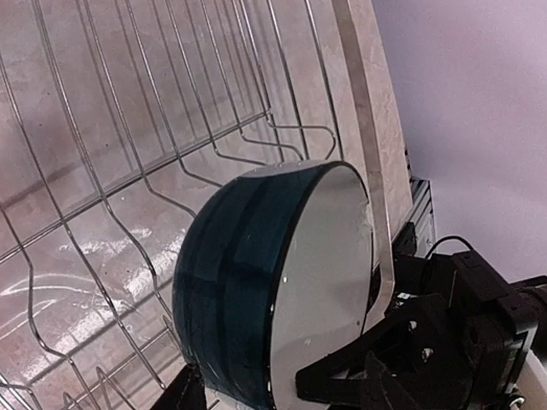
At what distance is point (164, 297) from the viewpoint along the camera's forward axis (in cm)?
28.0

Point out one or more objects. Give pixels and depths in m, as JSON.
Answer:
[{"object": "bowl", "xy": [256, 299], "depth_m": 0.110}]

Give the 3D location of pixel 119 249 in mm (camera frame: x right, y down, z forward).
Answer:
(-109, 32, 247)

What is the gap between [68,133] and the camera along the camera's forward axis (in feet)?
0.689

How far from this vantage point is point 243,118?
322 mm

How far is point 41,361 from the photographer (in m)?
0.204

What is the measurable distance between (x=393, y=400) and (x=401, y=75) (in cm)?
61.3

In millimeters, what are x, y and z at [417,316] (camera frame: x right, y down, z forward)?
(73, 57, 172)

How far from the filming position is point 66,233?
21.6 cm

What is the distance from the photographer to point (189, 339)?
0.420 ft

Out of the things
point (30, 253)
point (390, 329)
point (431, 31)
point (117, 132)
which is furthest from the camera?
point (431, 31)

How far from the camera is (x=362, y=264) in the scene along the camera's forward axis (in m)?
0.208

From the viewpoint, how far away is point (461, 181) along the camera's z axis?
646 mm

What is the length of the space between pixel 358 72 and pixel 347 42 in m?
0.024

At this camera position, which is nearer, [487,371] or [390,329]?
[487,371]

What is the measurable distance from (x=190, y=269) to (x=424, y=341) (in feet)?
0.370

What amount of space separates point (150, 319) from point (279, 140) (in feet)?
0.672
